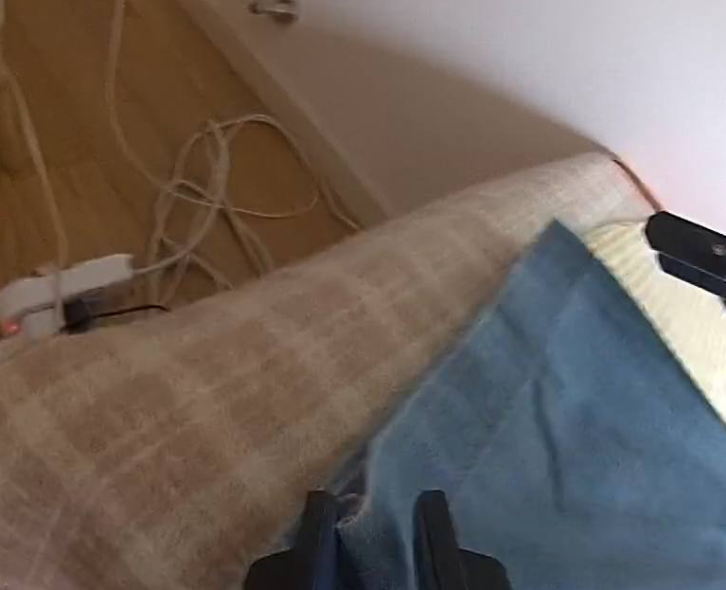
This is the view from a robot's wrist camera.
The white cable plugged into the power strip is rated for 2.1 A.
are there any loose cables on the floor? Yes, there are white cables lying on the wooden floor.
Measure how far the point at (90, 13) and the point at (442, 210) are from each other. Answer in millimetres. 736mm
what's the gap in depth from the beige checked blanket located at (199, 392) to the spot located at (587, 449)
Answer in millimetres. 53mm
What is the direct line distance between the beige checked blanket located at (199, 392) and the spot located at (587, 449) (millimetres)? 138mm
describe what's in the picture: A gripper is at a piece of blue fabric lying on a beige checked cover, with a white wall and a wooden floor with white cables and a power strip beside it.
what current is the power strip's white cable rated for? It's rated for 2.1 A.
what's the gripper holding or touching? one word Fabric
